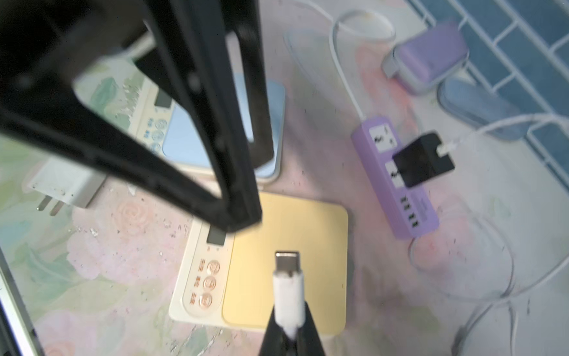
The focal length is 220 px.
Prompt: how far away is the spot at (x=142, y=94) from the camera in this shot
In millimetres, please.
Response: 271 mm

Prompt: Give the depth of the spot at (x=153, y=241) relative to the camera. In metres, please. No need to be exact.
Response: 0.24 m

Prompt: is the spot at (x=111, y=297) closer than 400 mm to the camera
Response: yes

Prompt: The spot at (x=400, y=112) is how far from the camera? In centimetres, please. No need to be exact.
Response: 37 cm

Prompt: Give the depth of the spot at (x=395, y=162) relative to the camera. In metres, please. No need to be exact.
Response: 0.29 m

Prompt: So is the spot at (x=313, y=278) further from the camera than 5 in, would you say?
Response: yes

